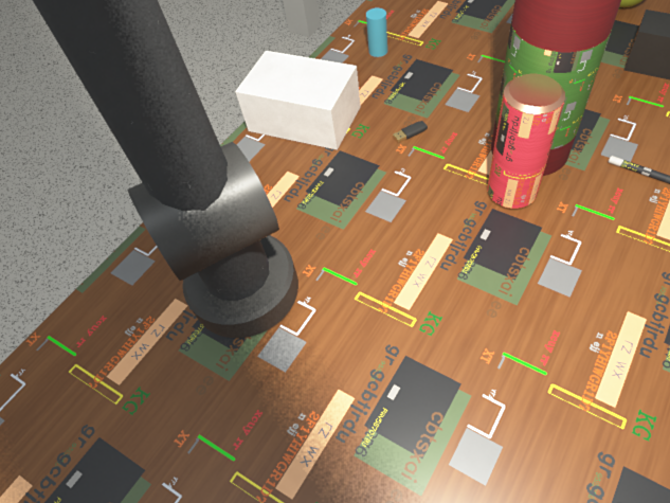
the can located at [524, 139] depth from viewpoint:
47.6 centimetres
depth reading for the cylinder located at [377, 32]:
70.6 centimetres
the box located at [300, 99] depth (from camera):
60.6 centimetres
depth reading for the point at [98, 301]:
55.2 centimetres
camera range to the point at [557, 147]:
54.6 centimetres
the point at [206, 88] camera depth:
212.1 centimetres
